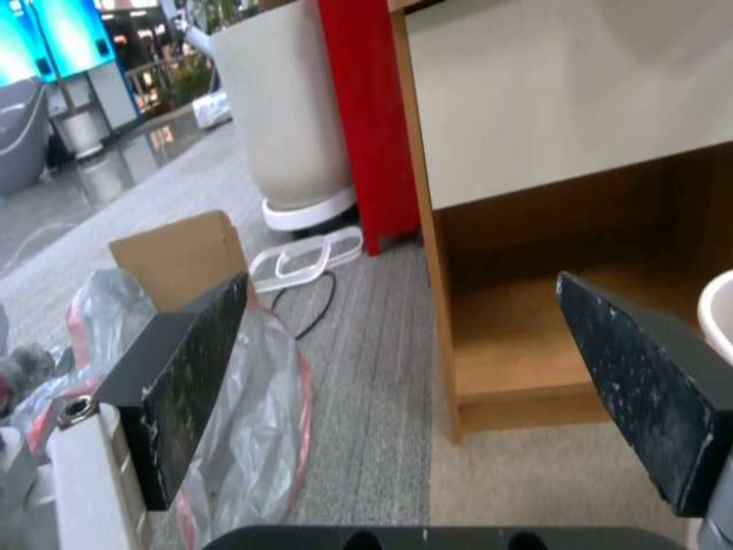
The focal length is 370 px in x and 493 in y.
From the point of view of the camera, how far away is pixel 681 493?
0.077 meters

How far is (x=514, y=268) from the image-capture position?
0.659 m

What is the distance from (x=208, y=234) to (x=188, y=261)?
7.8 cm

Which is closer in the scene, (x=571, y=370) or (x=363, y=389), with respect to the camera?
(x=571, y=370)

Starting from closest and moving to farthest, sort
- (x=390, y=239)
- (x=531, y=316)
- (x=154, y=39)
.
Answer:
(x=531, y=316)
(x=390, y=239)
(x=154, y=39)

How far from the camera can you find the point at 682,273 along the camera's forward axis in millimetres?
546

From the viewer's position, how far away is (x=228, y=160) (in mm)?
2461

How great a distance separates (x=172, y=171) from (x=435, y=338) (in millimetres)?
2603

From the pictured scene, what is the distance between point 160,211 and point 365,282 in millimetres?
1553

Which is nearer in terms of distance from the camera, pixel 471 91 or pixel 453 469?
pixel 471 91

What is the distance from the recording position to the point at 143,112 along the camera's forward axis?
5486mm

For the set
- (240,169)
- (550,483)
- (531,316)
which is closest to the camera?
(550,483)

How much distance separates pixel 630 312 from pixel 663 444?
2.4cm

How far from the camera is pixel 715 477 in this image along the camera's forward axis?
0.239 feet

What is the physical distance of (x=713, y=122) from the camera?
32.8 centimetres

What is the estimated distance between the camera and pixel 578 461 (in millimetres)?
466

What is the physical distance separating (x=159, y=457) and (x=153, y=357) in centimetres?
1.6

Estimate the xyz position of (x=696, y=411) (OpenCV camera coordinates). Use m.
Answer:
(0.064, 0.020, 0.072)

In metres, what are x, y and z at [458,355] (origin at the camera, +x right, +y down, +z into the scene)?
(0.133, 0.088, 0.547)

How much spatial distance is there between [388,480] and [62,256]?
6.858 feet

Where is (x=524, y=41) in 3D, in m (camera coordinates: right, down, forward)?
(0.137, -0.154, 0.326)

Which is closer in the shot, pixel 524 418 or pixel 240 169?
pixel 524 418

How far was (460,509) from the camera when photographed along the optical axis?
0.465m
